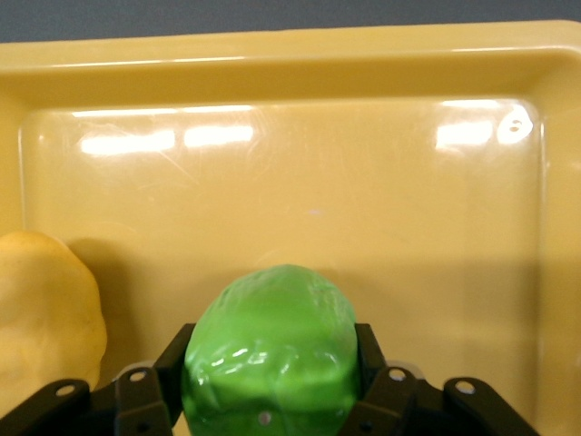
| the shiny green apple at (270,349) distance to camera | 10.9cm |
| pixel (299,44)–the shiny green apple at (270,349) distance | 13.1cm |
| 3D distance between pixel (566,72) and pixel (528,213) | 6.8cm |
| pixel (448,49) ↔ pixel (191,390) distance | 17.3cm |
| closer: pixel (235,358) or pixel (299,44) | Pixel (235,358) |
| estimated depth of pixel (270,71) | 16.8cm |
